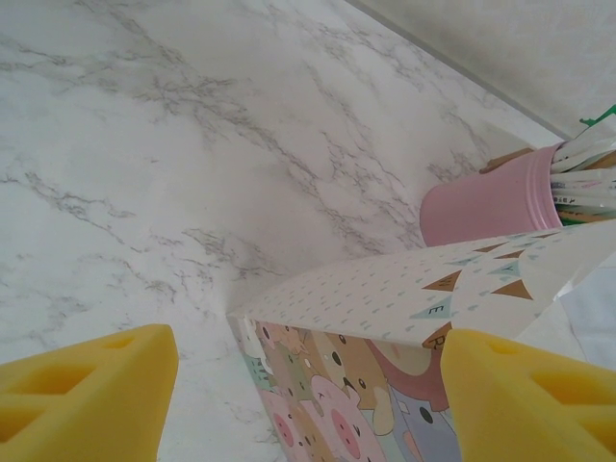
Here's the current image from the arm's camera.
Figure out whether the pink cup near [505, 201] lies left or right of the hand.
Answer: right
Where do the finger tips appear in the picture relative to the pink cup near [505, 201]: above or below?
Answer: below
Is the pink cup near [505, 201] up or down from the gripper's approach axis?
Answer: down
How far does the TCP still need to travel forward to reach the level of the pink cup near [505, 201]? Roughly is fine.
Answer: approximately 10 in
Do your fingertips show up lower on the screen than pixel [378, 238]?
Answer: yes
